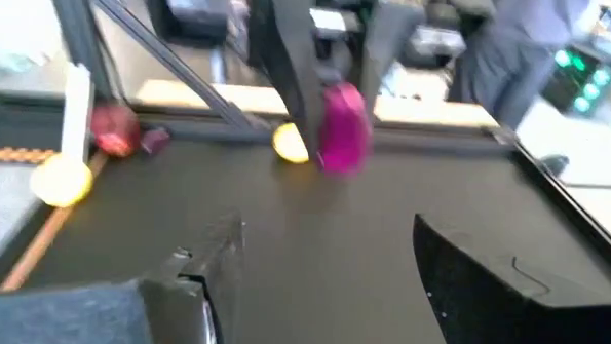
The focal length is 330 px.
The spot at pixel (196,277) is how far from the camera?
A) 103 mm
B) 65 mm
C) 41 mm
B
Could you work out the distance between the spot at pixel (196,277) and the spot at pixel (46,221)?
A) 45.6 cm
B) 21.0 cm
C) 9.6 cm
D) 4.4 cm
A
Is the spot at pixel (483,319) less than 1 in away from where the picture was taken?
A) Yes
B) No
B
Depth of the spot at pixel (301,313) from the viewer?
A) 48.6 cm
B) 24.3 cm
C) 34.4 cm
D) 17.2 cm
C
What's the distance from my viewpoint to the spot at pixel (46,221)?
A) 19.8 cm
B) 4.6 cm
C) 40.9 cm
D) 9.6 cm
C
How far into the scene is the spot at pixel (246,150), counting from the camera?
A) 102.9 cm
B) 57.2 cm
B
